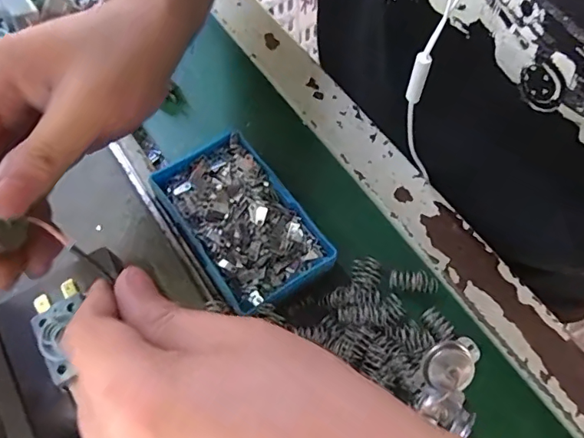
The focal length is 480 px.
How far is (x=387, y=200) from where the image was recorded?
33.2 cm

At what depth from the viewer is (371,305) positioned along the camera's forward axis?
298mm

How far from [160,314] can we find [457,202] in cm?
24.3

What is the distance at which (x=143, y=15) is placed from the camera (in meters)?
0.22

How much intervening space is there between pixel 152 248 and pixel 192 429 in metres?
0.18

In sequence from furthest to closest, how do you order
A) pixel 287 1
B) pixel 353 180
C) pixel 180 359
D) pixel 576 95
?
1. pixel 287 1
2. pixel 353 180
3. pixel 576 95
4. pixel 180 359

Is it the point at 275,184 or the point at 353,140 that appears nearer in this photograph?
the point at 275,184

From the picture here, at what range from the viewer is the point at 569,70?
209 mm

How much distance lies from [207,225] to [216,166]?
0.04 meters

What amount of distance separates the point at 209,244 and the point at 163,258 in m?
0.03

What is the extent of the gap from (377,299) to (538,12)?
17.4 centimetres

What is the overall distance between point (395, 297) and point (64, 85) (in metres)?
0.22

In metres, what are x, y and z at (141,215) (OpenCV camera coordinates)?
(-0.095, -0.002, 0.302)

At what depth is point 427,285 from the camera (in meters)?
0.31

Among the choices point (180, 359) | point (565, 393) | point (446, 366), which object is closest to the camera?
point (180, 359)

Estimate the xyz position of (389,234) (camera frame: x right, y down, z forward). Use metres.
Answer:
(0.064, 0.010, 0.321)

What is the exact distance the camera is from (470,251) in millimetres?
315

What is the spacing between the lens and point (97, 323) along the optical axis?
15.8cm

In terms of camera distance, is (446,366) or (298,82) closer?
(446,366)

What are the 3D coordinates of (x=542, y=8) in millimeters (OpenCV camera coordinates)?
(104, -88, 201)

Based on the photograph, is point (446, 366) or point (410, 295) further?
point (410, 295)

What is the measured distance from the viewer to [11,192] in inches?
7.19

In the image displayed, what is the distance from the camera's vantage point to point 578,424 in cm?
27.6
